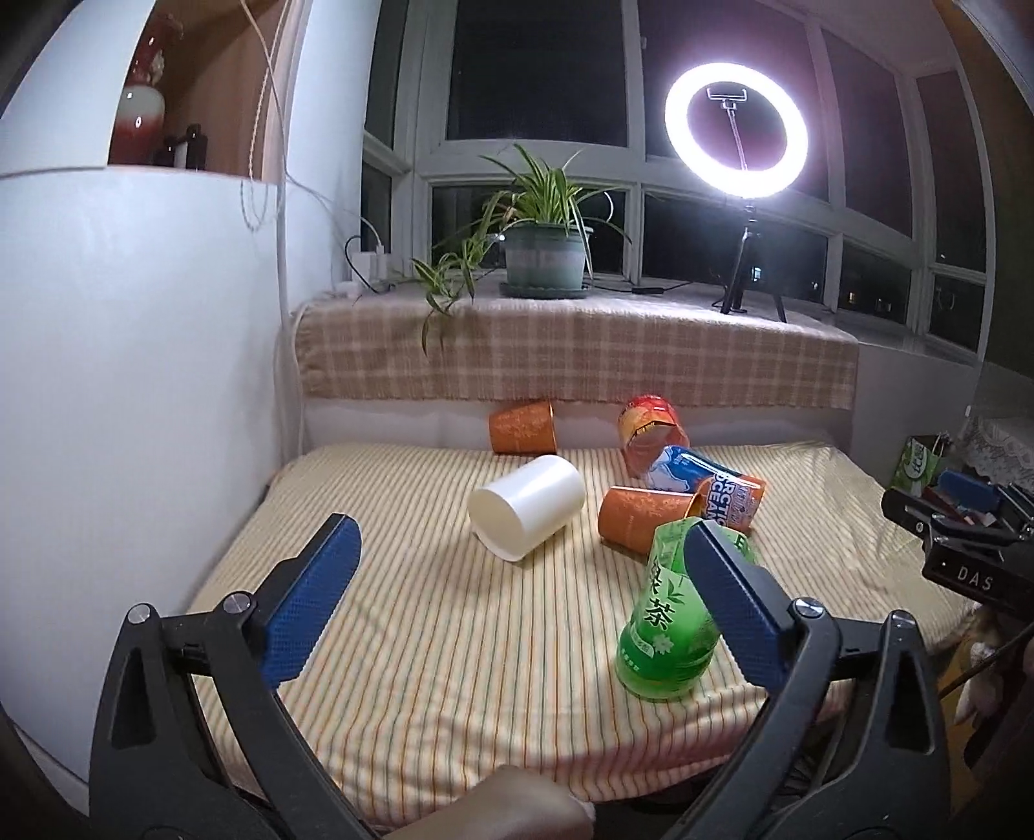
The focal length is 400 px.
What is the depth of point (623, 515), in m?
0.332
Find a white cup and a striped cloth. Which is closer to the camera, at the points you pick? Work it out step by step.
White cup: pixel (525, 506), depth: about 31.9 cm
Striped cloth: pixel (501, 348), depth: about 51.6 cm
Comparison: 31.9 < 51.6
Answer: white cup
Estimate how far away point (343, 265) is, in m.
0.672
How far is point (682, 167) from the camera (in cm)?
105.2
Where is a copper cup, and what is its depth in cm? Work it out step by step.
Location: (522, 430)
Edges: (489, 433), (554, 426)
Size in the image = sqrt((554 - 489)^2 + (433 - 426)^2) = 65 px
Real size: about 8.4 cm
Depth = focal length * real size / size in the image = 400 * 8.4 / 65 = 51.7 cm
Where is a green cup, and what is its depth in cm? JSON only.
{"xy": [669, 637], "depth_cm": 18.1}
